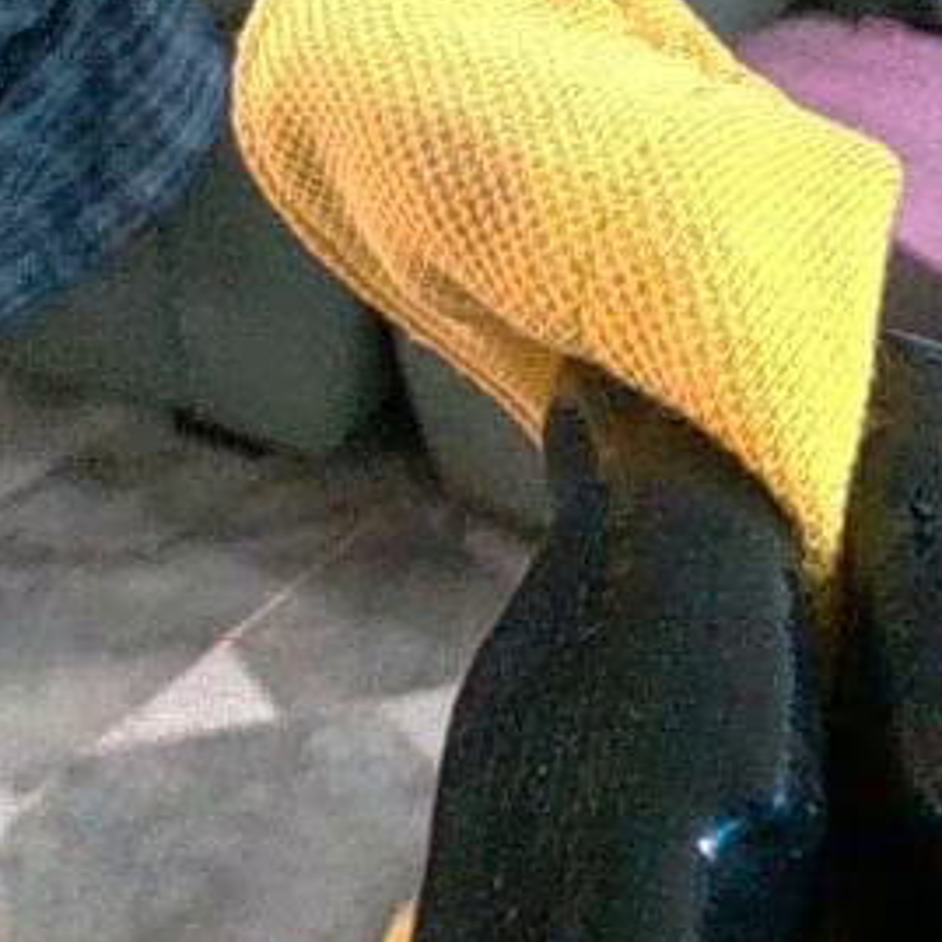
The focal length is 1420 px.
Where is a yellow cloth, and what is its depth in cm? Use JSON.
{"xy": [488, 117], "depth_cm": 8.2}
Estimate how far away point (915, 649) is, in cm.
6.3
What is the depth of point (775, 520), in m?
0.069
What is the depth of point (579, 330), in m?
0.078
